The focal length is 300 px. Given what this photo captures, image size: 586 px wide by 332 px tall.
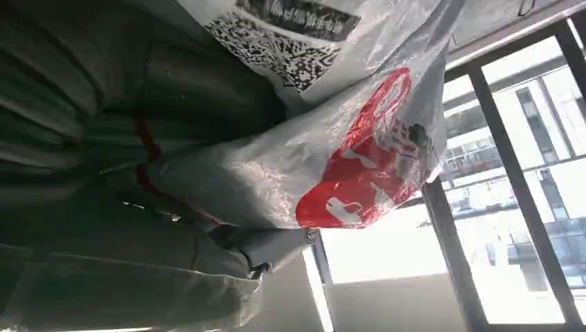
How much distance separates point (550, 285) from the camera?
1.891 metres

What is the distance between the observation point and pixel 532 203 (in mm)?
1925

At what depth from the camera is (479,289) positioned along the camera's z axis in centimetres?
211.0
